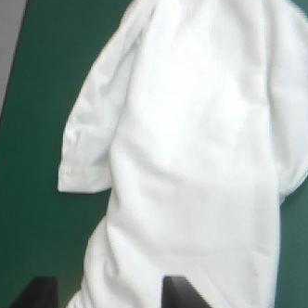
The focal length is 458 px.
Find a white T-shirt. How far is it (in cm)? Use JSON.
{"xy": [204, 173], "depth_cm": 37.8}
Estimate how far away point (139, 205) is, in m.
0.381
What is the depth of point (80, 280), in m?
0.420
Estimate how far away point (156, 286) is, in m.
0.359
